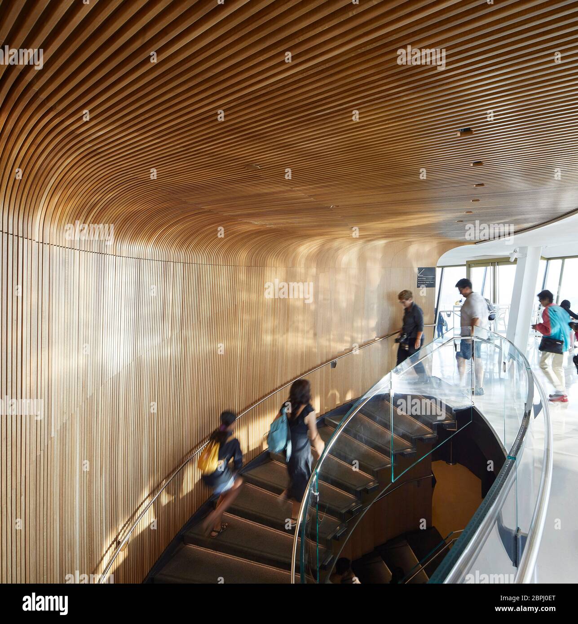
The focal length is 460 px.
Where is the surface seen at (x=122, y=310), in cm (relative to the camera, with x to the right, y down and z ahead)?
(-191, -2, 525)

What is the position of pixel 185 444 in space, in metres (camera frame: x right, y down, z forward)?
(-1.51, 1.92, 6.66)

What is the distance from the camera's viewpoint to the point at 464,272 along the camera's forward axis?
19.8 meters

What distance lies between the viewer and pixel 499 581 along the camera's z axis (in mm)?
2334

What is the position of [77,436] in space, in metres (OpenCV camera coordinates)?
(-2.04, 1.20, 4.39)

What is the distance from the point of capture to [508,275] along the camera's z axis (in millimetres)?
17266

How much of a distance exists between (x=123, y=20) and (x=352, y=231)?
244 inches

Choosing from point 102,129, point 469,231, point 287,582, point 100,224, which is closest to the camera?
point 102,129

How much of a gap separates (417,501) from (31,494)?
27.6ft

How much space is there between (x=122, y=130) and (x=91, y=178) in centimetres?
105

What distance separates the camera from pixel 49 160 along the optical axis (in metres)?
3.21

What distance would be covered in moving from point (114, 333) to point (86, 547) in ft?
7.22

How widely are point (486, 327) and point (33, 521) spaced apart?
6732 mm

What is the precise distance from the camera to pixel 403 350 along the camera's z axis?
933cm

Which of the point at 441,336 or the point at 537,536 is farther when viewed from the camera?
the point at 441,336

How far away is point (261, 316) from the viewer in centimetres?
820

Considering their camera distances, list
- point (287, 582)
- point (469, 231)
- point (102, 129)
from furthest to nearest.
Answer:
1. point (469, 231)
2. point (287, 582)
3. point (102, 129)

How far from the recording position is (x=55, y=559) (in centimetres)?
402

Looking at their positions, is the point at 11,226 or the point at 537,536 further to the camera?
the point at 11,226

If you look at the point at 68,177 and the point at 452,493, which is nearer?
the point at 68,177

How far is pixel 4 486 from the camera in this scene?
333cm

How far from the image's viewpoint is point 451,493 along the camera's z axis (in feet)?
31.9

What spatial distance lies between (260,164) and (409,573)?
8.24 metres
